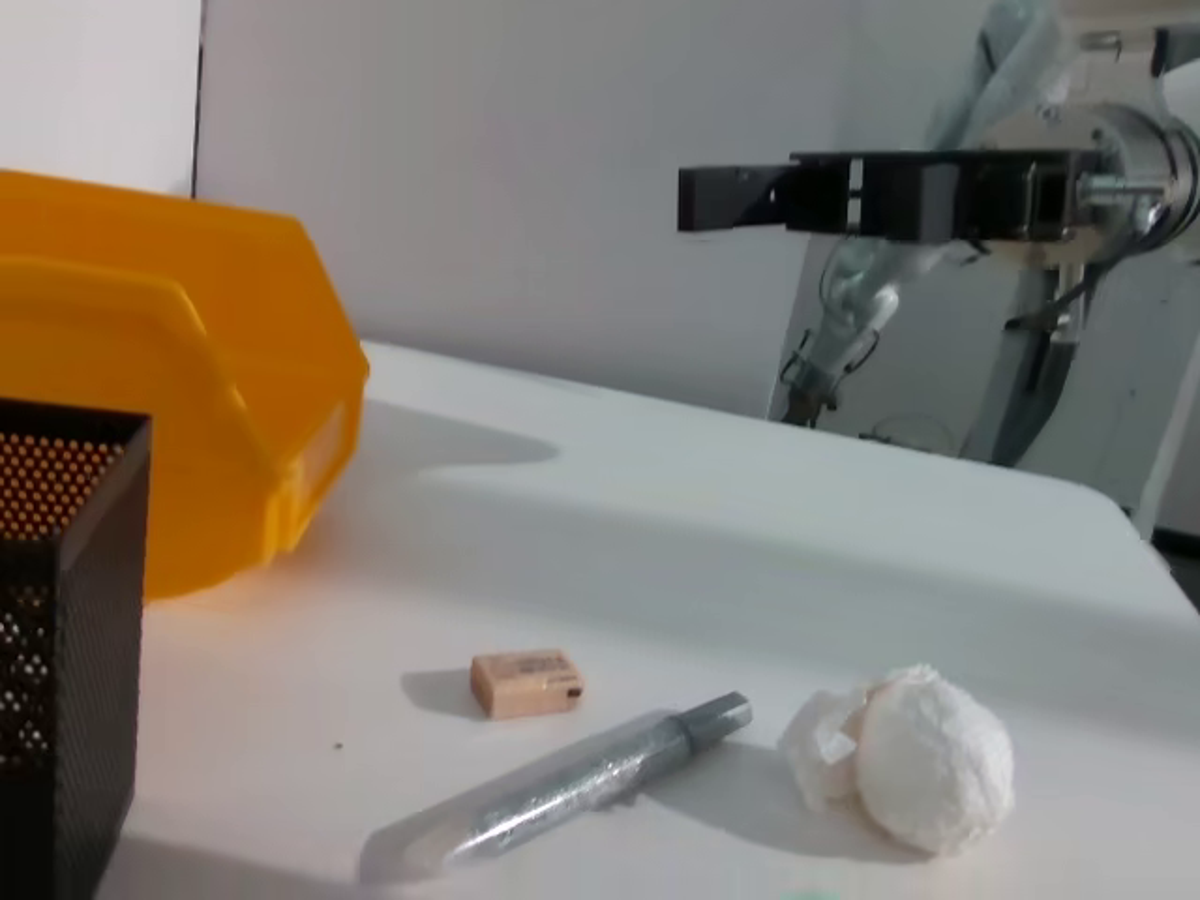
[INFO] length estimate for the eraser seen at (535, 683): 35 millimeters
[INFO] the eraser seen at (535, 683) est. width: 21 millimeters
